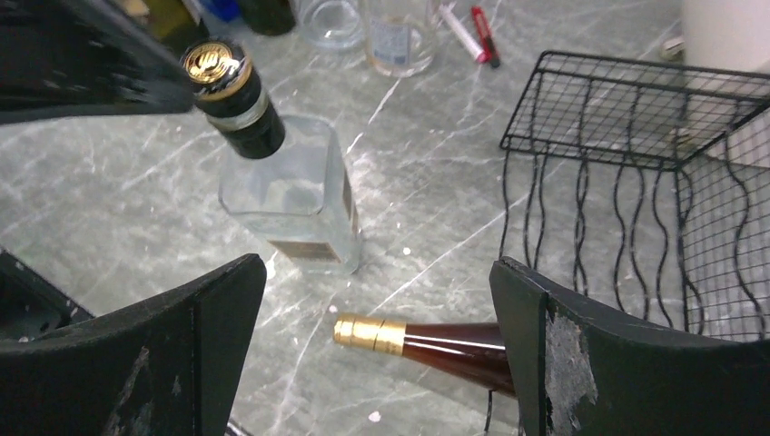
fingertips to the white pen, forward component along the gripper's pointing direction only? Tell me briefly.
Looks like 39.1 cm.
How far ahead, along the approach direction, is the gold cap at (372, 333) from the gripper fingers? Tell me briefly.
Roughly 5.9 cm.
Need to know: does aligning with the white pen require a leftward move of the jaws? Return a boolean.
false
Left or right: where is the gold cap at (372, 333) relative to the jaws? Tell me briefly.
Pretty sure it's left.
